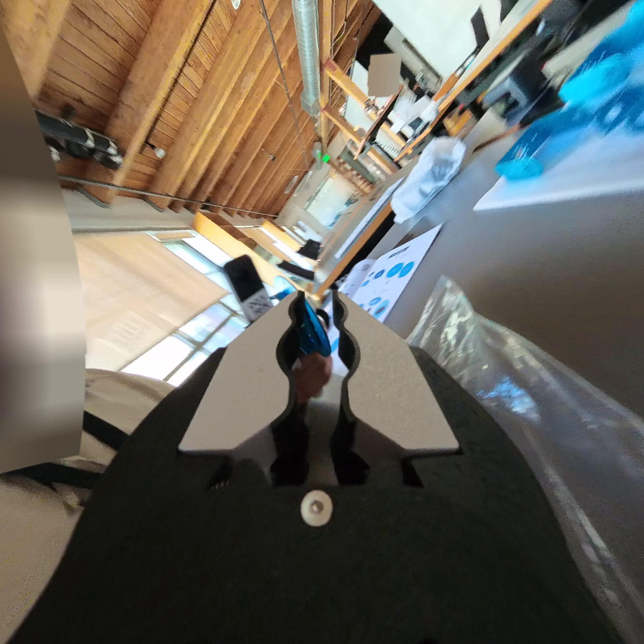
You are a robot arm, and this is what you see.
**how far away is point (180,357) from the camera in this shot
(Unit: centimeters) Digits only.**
276.0

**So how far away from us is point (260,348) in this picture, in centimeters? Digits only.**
9.4

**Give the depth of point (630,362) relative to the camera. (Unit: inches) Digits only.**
4.9

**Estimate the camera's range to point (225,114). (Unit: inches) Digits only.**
174.2

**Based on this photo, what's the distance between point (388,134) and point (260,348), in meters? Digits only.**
4.676

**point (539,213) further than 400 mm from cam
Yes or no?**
no

